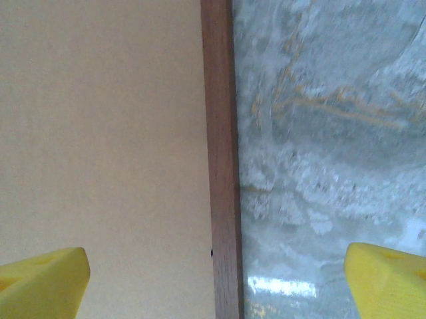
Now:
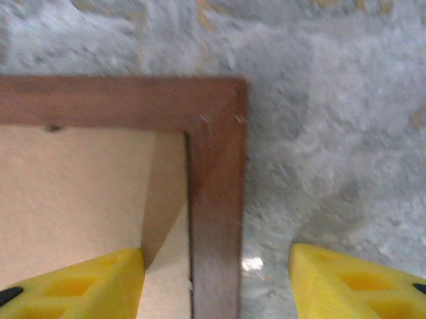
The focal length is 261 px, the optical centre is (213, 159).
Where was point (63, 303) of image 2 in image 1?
on the gripper
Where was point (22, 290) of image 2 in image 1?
on the gripper
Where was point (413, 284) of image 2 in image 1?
on the gripper
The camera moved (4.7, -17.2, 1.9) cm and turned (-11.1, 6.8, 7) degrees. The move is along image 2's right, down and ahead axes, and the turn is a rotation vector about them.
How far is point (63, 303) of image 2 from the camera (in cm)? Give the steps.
In image 1: it moves with the camera, so can't triangulate
Depth by eye ≈ 5.8 cm
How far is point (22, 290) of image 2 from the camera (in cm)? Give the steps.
In image 1: it moves with the camera, so can't triangulate
Depth by eye ≈ 6.3 cm
